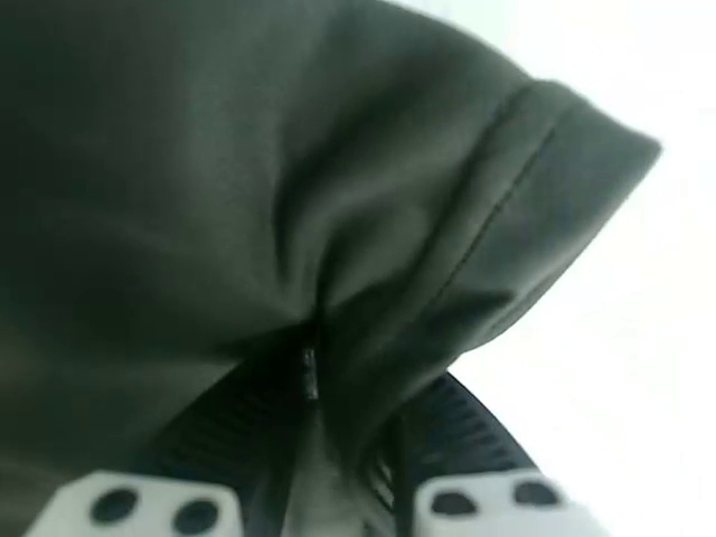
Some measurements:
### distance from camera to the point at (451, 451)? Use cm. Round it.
Approximately 9 cm

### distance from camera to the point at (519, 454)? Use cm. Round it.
Approximately 9 cm

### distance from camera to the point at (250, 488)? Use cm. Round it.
Approximately 8 cm

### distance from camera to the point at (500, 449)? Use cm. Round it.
Approximately 9 cm

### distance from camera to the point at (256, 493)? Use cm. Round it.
Approximately 8 cm

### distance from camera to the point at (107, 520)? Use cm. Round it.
Approximately 7 cm

